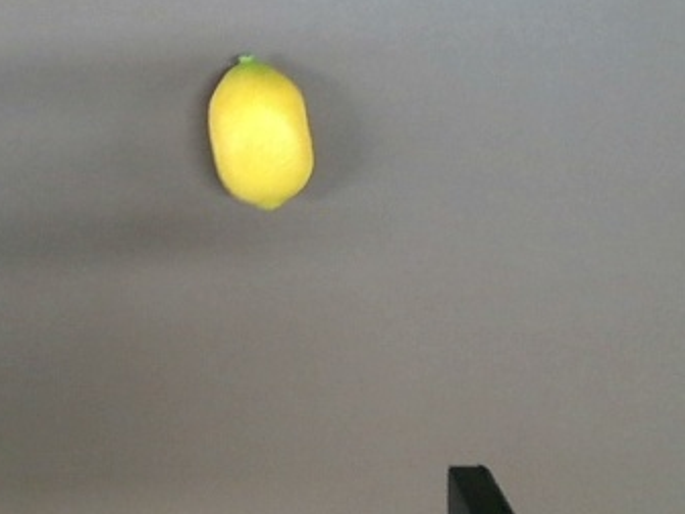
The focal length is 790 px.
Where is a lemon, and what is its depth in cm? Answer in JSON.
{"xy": [261, 151], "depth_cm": 45.1}
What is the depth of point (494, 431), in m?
0.555
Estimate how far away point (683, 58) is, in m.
0.486
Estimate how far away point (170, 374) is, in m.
0.553
